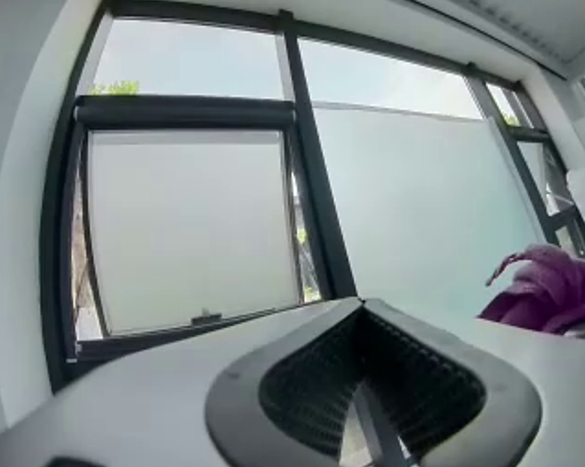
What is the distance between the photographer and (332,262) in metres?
0.968

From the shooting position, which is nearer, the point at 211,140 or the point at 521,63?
the point at 211,140

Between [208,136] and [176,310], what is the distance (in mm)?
656

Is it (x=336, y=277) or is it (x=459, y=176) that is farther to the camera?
(x=459, y=176)

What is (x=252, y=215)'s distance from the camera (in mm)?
1115

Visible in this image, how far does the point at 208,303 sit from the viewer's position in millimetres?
1042

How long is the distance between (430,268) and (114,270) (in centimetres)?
127.6

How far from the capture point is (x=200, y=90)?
3.595 feet

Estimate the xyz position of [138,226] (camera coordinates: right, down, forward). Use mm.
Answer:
(-557, -8, 995)

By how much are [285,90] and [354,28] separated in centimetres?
72.7

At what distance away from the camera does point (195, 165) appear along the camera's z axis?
1069 mm

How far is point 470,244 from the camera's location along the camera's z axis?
4.309ft

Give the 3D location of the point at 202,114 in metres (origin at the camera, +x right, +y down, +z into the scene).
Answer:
(-0.345, -0.419, 0.959)

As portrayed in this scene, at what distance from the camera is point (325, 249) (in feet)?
3.209

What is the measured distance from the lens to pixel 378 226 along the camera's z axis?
3.855 feet

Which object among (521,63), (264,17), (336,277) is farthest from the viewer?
(521,63)

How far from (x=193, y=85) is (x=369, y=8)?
1.075m
